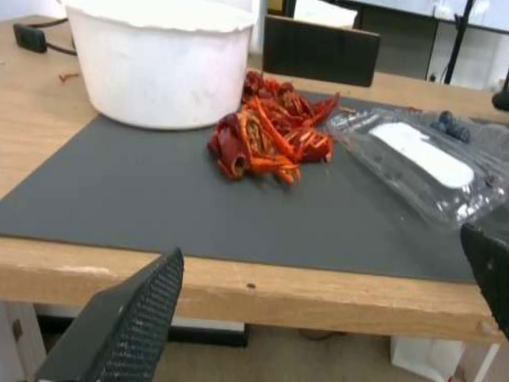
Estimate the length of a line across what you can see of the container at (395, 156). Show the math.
Actual size: about 20.7 cm
Edge pixels: (328, 122), (495, 208)
Size in pixels = sqrt((495 - 328)^2 + (208 - 122)^2) = 188 px
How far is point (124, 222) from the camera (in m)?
0.25
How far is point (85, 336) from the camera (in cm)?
7.7
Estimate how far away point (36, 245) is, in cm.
22.2
